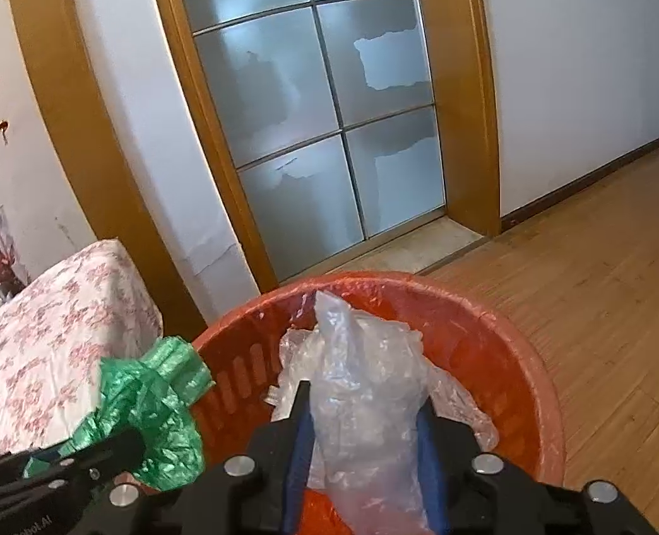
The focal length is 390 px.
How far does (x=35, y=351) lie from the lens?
34.8 centimetres

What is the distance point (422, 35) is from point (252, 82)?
0.727m

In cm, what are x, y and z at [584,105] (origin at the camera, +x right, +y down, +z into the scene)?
(126.5, -86.6, 153.9)

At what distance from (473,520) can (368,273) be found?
26.1 centimetres

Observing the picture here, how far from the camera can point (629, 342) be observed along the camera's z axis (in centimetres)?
97.5

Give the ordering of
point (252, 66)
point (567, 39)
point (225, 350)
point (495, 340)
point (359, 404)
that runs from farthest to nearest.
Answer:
point (567, 39), point (252, 66), point (225, 350), point (495, 340), point (359, 404)

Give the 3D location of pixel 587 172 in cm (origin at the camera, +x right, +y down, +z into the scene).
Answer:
(142.7, -56.7, 178.0)

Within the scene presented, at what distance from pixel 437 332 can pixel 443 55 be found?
4.654 feet

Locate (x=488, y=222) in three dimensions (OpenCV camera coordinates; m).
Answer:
(0.689, -0.206, 1.587)

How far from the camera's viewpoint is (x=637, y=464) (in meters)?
0.660

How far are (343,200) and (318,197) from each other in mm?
112

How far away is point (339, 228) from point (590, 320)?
3.455 ft

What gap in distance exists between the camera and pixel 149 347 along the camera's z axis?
0.431m

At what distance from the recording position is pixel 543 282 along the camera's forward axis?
1314 mm

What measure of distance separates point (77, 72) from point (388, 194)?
4.249 feet

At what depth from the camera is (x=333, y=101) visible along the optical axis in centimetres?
136.2

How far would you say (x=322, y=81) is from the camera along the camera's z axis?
1.308 metres

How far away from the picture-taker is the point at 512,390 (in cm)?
22.3

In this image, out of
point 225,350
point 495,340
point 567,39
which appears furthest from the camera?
point 567,39

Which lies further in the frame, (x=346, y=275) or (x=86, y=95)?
(x=86, y=95)

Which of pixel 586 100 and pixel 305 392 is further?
pixel 586 100

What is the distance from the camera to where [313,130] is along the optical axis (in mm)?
1385

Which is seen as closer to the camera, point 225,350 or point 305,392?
point 305,392
